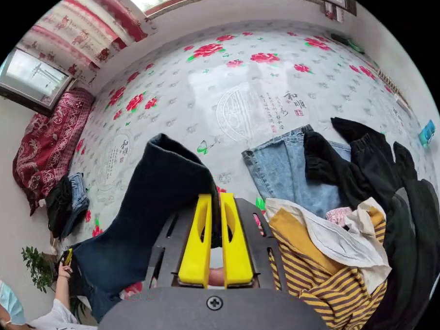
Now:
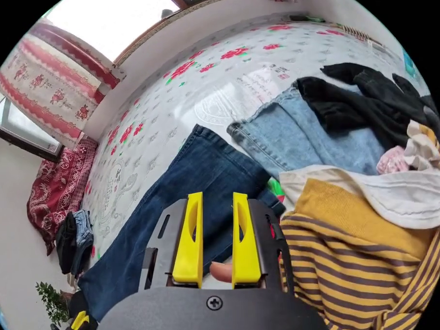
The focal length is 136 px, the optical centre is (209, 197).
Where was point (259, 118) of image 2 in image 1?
[266, 149]
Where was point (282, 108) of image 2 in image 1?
[285, 148]
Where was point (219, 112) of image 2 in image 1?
[238, 128]
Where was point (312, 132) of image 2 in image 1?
[296, 176]
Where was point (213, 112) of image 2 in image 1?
[233, 125]
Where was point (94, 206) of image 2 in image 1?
[89, 169]
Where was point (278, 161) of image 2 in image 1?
[268, 188]
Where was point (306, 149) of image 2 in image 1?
[288, 185]
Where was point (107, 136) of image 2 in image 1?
[108, 95]
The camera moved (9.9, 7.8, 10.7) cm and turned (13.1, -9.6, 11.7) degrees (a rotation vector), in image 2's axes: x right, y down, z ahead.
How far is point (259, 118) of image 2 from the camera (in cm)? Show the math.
Same point in image 1: (266, 149)
Lens distortion: too large to triangulate
Estimated depth ≈ 26.2 cm
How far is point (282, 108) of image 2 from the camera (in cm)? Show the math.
Same point in image 1: (285, 148)
Lens distortion: too large to triangulate
Estimated depth ≈ 23.7 cm
